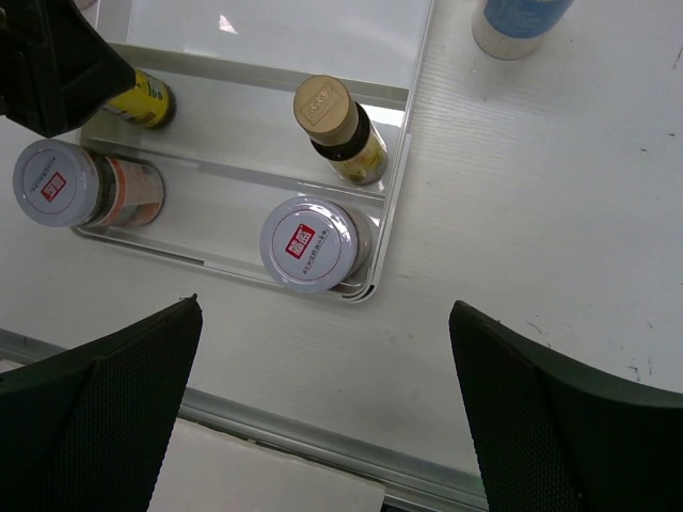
Input: Pixel (x=520, y=463) and pixel (x=560, y=313): which one is nearer to the camera?
Options: pixel (x=560, y=313) | pixel (x=520, y=463)
Output: pixel (x=520, y=463)
Input: Which object lies further away from the lens, pixel (x=75, y=337) or pixel (x=605, y=350)?
Options: pixel (x=605, y=350) | pixel (x=75, y=337)
Output: pixel (x=75, y=337)
Input: How far into the scene is pixel (x=186, y=372), counting from the camera?
Options: 13.7 cm | 8.4 cm | 22.4 cm
Output: 13.7 cm
Input: camera to pixel (x=181, y=142) distance pls
Options: 36.9 cm | 56.0 cm
Output: 36.9 cm
Input: Tell me how far into the scene pixel (x=454, y=414) sits, measured from the camera.
Options: 170.0 cm | 78.5 cm | 16.8 cm | 36.3 cm
Output: 36.3 cm
Input: Next, the distance between pixel (x=454, y=414) and pixel (x=520, y=463).
Options: 13.4 cm | 29.2 cm
Output: 29.2 cm
Input: If I drew a straight line from pixel (x=181, y=142) to pixel (x=560, y=313), how long would it be?
Options: 16.4 cm | 3.5 cm | 35.5 cm | 7.5 cm
Output: 35.5 cm
